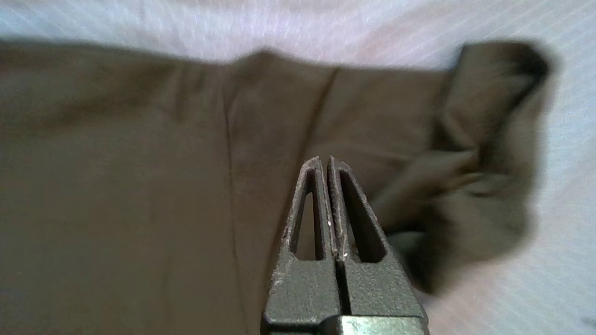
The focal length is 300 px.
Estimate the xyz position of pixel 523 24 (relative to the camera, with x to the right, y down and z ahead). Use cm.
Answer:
(14.5, -9.3, 19.2)

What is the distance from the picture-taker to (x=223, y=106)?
6.54 inches

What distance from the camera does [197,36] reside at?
0.176 m

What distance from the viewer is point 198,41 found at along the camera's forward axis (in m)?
0.176

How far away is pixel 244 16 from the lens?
178 millimetres

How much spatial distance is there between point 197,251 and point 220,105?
0.080 meters

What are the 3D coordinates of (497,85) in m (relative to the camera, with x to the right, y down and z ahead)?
(0.119, -0.050, 0.179)

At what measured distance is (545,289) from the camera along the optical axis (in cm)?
18.5

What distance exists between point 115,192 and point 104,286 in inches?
1.95

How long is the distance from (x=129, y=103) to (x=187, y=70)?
3.6cm

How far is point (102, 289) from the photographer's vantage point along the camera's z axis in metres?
0.156

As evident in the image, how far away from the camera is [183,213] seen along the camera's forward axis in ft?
0.529

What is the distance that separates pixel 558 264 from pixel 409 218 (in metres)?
0.111

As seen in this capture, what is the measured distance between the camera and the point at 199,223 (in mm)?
161

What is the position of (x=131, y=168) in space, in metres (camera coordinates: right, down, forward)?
(-0.092, 0.000, 0.164)

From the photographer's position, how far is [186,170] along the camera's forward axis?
0.541 feet

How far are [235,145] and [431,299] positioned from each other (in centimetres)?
15.0

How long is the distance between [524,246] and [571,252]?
1.15 inches
